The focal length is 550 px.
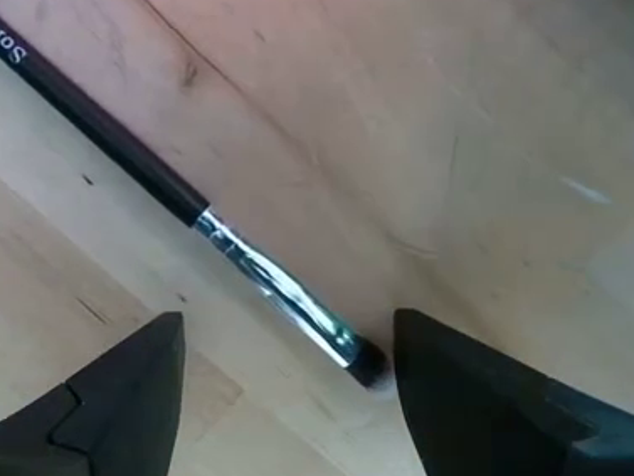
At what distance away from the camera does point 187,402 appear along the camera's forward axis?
10.6cm

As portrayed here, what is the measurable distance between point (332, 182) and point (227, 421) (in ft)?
0.169

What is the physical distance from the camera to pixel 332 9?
3.97 inches

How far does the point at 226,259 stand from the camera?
104mm

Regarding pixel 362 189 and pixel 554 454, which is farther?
pixel 362 189

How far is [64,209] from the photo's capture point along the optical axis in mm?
100

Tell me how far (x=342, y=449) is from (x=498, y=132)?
0.223 ft

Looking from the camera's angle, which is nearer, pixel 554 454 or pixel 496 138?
pixel 554 454

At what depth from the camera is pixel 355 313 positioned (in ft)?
0.352

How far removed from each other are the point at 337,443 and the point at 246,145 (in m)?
0.061

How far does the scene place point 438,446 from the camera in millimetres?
90

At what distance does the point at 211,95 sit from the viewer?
3.96 inches

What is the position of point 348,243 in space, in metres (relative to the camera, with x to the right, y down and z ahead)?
(0.006, 0.001, 0.106)

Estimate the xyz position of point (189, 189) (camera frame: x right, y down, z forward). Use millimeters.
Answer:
(-24, -9, 102)

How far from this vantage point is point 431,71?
10.4cm

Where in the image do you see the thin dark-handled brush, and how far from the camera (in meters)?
(152,175), 0.100 meters

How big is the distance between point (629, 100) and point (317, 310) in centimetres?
6.9
